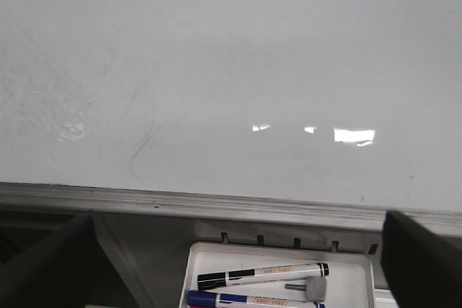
left or right for the blue marker @ (254, 302) In the photo, the blue marker @ (254, 302) is found to the right of the gripper.
where's the black marker @ (262, 274) from the tool tip, lateral vertical and depth
(Unit: cm) The end effector reaches the black marker @ (262, 274) with its fingertips after moving 3 cm to the right, 21 cm down and 23 cm forward.
Which way, up or down in its own camera frame, should the end effector shift to point directly at the blue marker @ (254, 302)? In this camera frame, the fingers aim at the blue marker @ (254, 302) once they move down.
With 10 cm more along my pointing direction, would I still be short of the blue marker @ (254, 302)? yep
